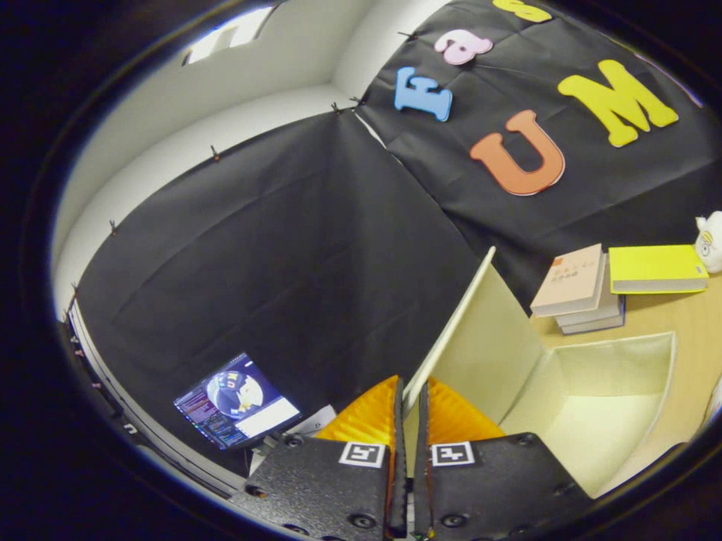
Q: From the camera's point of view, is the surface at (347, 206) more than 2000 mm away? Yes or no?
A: No
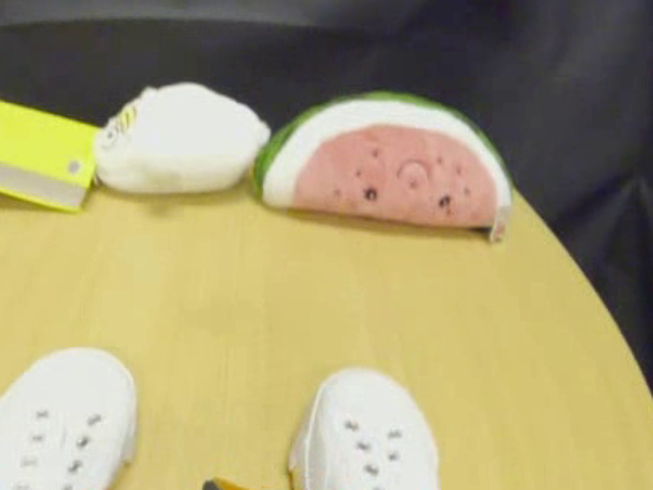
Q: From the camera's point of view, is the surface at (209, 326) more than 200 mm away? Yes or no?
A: Yes
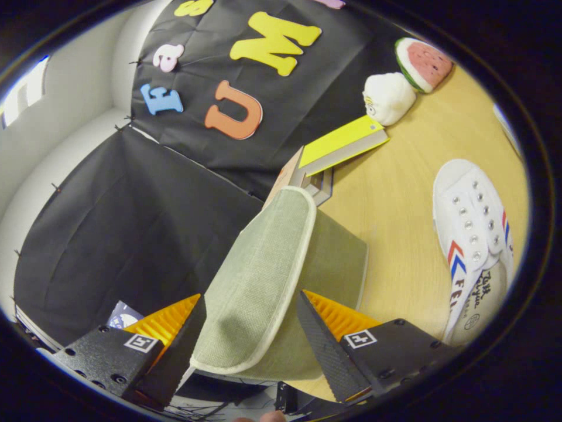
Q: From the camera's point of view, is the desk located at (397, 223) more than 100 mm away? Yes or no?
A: Yes
